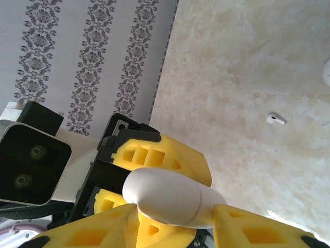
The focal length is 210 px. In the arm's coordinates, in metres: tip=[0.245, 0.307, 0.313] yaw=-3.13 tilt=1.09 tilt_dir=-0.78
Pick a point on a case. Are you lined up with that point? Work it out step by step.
Case: at (168, 197)
Where the gripper would land if lowered straight down: (175, 213)
Gap right in the picture ≈ 0.005 m (as if seen from straight overhead; perspective puts the point's pixel left of the landing spot)
Gap up in the picture ≈ 0.007 m
Picture right, in the arm's axes = (cos(yaw), sin(yaw)) = (cos(-3.13), sin(-3.13)) = (-1.000, -0.012)
Picture up, in the arm's axes = (-sin(yaw), cos(yaw)) = (0.012, -1.000)
Move = gap right · picture right + gap up · picture up = 0.005 · (-1.000, -0.012) + 0.007 · (0.012, -1.000) = (-0.005, -0.007) m
New position = tip + move = (0.245, 0.307) + (-0.005, -0.007) = (0.240, 0.300) m
Length of the move = √((-0.005)² + (-0.007)²) = 0.009 m
Lined up (within 0.02 m)? 0.009 < 0.02, so yes
